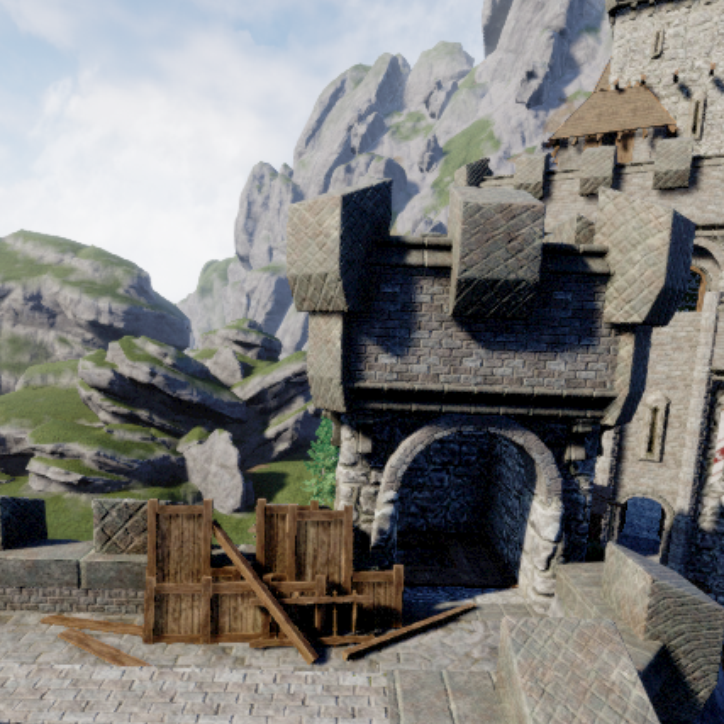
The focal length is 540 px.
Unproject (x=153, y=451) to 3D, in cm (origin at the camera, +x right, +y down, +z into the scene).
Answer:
(-2297, 1014, 5919)

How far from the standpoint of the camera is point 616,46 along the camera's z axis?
3692 centimetres

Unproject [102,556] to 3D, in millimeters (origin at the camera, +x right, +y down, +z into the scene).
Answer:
(-4766, 3609, 9656)

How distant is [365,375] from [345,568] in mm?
3484

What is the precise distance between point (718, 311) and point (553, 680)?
62.2ft

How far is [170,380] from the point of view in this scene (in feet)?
202

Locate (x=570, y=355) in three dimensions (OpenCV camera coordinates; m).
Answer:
(3.68, -0.07, 9.62)

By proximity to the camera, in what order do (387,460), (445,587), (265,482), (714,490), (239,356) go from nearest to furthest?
(387,460)
(445,587)
(714,490)
(265,482)
(239,356)

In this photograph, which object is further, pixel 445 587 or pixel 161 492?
pixel 161 492

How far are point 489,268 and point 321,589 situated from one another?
6120mm

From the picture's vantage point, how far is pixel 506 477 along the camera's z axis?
12857 mm

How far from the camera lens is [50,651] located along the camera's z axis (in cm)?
837

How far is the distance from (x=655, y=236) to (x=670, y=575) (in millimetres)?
5423

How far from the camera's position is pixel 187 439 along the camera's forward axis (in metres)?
62.2

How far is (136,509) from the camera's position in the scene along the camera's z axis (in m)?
9.77

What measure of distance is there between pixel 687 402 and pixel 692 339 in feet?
7.90

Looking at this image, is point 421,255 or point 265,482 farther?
point 265,482

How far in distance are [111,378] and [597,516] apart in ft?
191

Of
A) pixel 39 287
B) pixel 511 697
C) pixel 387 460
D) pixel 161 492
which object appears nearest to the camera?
pixel 511 697

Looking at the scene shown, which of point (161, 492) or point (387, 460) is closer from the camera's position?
point (387, 460)

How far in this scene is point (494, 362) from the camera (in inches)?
378

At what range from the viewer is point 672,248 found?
8.98 m

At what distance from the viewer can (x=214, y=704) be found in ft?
19.2
